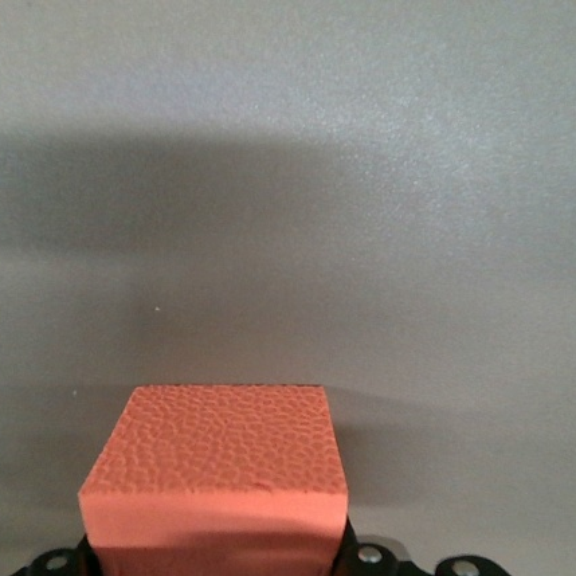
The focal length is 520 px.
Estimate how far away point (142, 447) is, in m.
0.133
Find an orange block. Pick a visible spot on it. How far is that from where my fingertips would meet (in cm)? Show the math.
Where the fingertips would meet: at (228, 513), depth ~ 16.4 cm
Orange block: at (215, 496), depth ~ 11.4 cm
Ahead = object depth - fingertip depth = 11.4 - 16.4 = -5.0 cm
Right of the fingertips ~ 0.0 cm
Down from the fingertips ~ -2.2 cm
Straight-line distance = sqrt(ahead**2 + right**2 + down**2) = sqrt((-5.0)**2 + 0.0**2 + (-2.2)**2) = 5.5 cm
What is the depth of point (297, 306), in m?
0.159
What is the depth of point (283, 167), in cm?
14.7
